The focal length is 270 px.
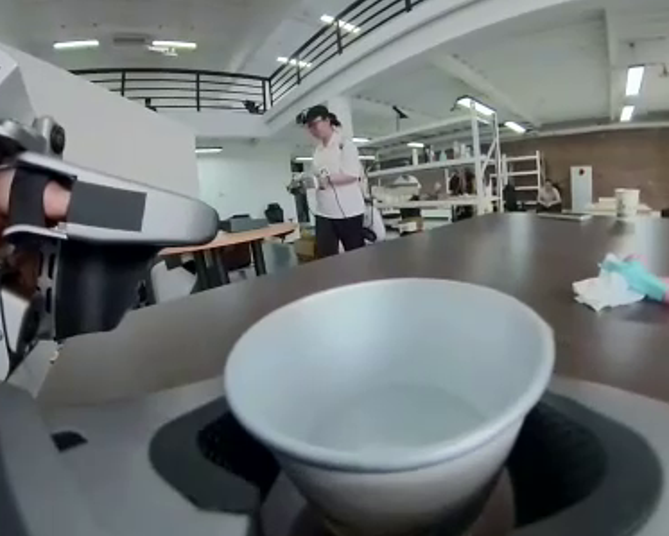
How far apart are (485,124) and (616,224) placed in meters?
2.86

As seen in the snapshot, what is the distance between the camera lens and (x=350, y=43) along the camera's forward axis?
3093 mm

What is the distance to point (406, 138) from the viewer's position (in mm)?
3109

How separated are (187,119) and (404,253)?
223.82 inches

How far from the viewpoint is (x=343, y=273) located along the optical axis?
0.43 meters

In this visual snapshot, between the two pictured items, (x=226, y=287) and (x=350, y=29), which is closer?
(x=226, y=287)

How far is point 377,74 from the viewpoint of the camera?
9.117 ft

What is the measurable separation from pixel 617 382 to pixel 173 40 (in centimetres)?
536.5

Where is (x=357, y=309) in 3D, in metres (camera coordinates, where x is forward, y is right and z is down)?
(0.111, 0.009, 0.017)

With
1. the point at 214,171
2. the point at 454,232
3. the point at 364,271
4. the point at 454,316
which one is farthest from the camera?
the point at 214,171

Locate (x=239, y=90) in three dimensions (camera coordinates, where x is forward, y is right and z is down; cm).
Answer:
(473.7, -203.9, -344.5)

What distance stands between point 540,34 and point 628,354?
3636 mm

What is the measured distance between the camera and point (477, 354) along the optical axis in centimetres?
9.4

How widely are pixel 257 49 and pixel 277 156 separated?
7.795 feet

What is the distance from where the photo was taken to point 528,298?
233mm

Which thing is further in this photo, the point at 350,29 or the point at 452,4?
the point at 350,29

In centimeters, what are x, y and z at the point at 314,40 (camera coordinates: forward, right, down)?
(337.7, -46.6, -346.1)

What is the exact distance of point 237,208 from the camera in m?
5.70

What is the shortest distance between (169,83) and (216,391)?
5.90 m

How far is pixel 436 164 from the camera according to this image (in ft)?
8.45

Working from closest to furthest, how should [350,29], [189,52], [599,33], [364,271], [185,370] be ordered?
1. [185,370]
2. [364,271]
3. [599,33]
4. [350,29]
5. [189,52]

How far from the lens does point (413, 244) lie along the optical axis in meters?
0.56

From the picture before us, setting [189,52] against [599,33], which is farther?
[189,52]
